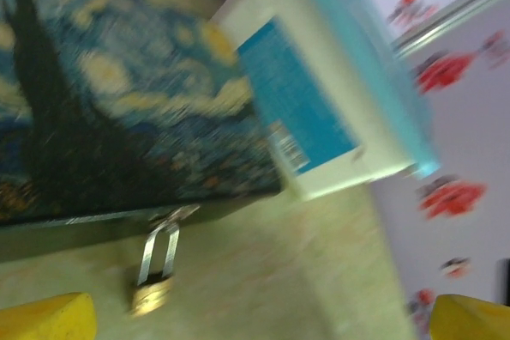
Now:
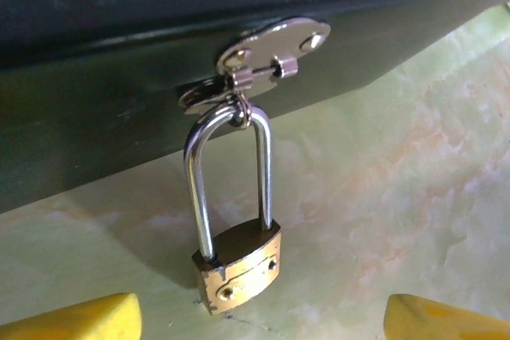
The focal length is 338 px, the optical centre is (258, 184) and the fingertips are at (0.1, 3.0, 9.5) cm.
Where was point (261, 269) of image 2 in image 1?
[161, 292]
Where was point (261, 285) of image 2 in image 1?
[158, 303]
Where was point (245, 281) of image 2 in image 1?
[152, 297]
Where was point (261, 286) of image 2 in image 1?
[157, 303]
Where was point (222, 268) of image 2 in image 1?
[145, 288]
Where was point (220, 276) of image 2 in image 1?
[142, 293]
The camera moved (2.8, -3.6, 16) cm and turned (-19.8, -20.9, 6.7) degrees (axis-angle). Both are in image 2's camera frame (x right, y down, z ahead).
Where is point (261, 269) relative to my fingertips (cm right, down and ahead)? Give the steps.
In image 1: (161, 292)
Lens distortion: small
With the camera's turn undone = (161, 292) rotated by (19.8, 20.9, -6.7) degrees = (295, 172)
Parallax in y = 172 − 269 = -97 px
Pixels from centre = 172 − 184 = -12 px
Depth = (focal length × move down − pixels from centre × move ahead) ÷ parallax = (338 × (-3.6) − (-12) × 16) ÷ (-97) = (-1216.8 − (-192)) ÷ (-97) = -1024.8 ÷ (-97) = 10.6 cm
Right of the camera = (x − centre x) × depth ÷ focal length = (261 − 258) × 10.6 ÷ 338 = 0.1 cm
Down from the camera = (y − centre y) × depth ÷ focal length = (269 − 184) × 10.6 ÷ 338 = 2.7 cm
From the fingertips = (right, down, depth) − fingertips = (0.1, 2.7, 10.6) − (0.1, 3.0, 9.5) = (0.0, -0.3, 1.1) cm
Is that point where the fingertips would close? maybe
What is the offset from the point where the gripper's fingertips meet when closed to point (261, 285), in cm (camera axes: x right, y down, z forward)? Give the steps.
In image 1: (158, 303)
Lens distortion: small
With the camera's turn undone = (158, 303) rotated by (19.8, 20.9, -6.7) degrees = (294, 182)
Parallax in y = 182 − 285 = -103 px
Pixels from centre = 182 − 184 = -2 px
Depth = (focal length × move down − pixels from centre × move ahead) ÷ parallax = (338 × (-3.6) − (-2) × 16) ÷ (-103) = (-1216.8 − (-32)) ÷ (-103) = -1184.8 ÷ (-103) = 11.5 cm
Right of the camera = (x − centre x) × depth ÷ focal length = (261 − 258) × 11.5 ÷ 338 = 0.1 cm
Down from the camera = (y − centre y) × depth ÷ focal length = (285 − 184) × 11.5 ÷ 338 = 3.4 cm
From the fingertips = (right, down, depth) − fingertips = (0.1, 3.4, 11.5) − (0.1, 3.0, 9.5) = (0.0, 0.4, 2.0) cm
Is that point where the fingertips would close? no
